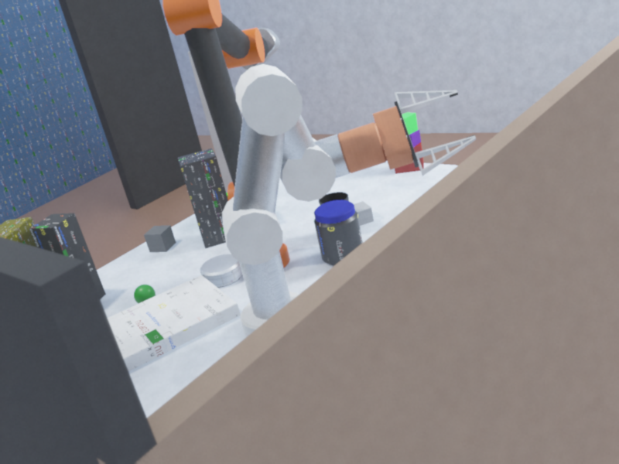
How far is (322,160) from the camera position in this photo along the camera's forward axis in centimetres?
101.1

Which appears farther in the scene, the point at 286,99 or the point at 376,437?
the point at 286,99

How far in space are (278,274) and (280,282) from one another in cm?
1.6

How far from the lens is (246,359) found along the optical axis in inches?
13.23

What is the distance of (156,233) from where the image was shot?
4.848 feet

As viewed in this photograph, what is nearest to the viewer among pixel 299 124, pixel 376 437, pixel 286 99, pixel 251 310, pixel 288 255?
pixel 376 437

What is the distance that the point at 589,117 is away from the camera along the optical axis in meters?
0.714

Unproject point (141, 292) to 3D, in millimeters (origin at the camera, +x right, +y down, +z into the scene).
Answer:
(-330, 120, 1242)

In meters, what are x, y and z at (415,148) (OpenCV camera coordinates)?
(0.269, -0.212, 1.608)

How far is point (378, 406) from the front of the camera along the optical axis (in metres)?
0.438

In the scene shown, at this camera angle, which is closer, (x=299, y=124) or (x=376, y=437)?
(x=376, y=437)

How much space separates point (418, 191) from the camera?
1515mm

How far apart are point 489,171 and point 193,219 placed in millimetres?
1204

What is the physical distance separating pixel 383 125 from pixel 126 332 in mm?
581

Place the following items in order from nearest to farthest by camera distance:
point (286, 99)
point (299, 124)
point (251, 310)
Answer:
point (286, 99)
point (299, 124)
point (251, 310)

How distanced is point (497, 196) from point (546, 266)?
0.534 feet

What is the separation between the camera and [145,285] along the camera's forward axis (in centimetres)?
125.4

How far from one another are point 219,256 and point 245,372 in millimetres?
1006

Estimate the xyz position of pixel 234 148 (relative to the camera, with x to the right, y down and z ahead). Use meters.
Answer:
(-0.138, -0.155, 1.165)

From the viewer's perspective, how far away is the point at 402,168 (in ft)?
5.370

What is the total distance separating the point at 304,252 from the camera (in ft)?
4.398

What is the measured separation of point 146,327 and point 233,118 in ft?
1.336

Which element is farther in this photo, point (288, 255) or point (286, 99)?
point (288, 255)
